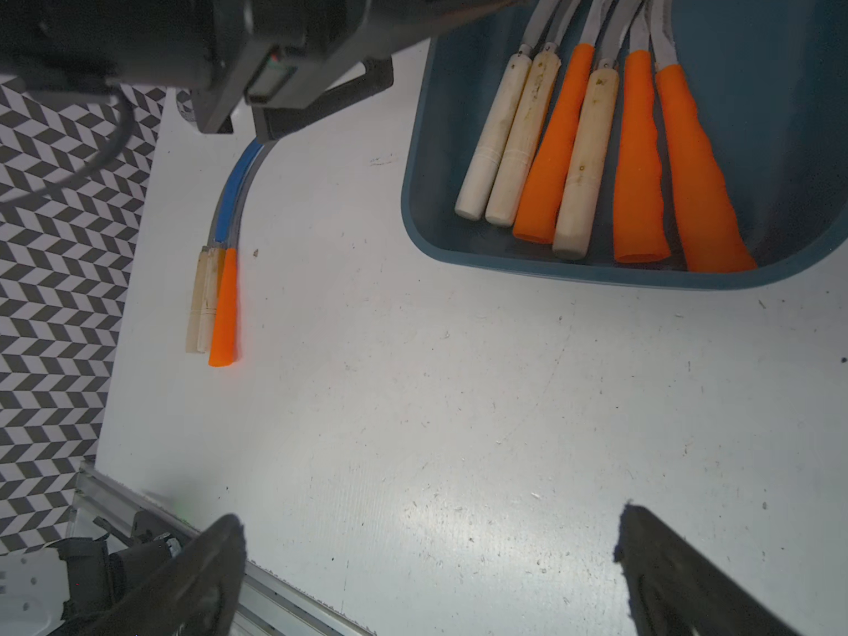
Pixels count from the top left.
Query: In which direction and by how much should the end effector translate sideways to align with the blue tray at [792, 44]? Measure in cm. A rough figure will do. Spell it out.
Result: Twenty-three centimetres to the right.
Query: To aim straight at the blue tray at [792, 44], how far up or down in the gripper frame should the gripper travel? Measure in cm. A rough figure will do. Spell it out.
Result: Twelve centimetres up.
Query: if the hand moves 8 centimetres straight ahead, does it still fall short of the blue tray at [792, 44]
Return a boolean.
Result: True
